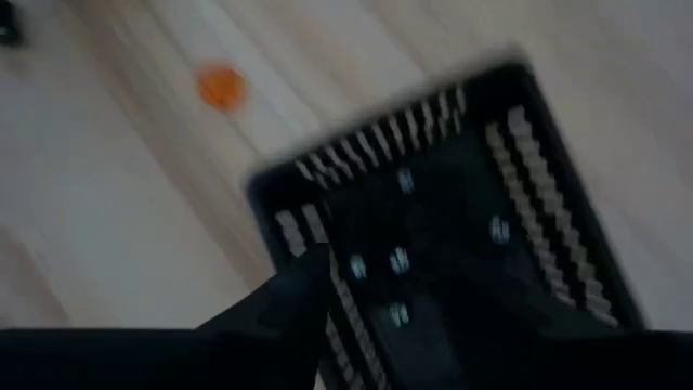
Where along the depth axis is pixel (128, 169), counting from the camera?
roughly 207 millimetres
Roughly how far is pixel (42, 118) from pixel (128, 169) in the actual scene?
roughly 68 millimetres
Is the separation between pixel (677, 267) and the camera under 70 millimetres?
no
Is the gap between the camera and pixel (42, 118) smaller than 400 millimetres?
yes
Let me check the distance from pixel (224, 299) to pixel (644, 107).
roughly 232 millimetres
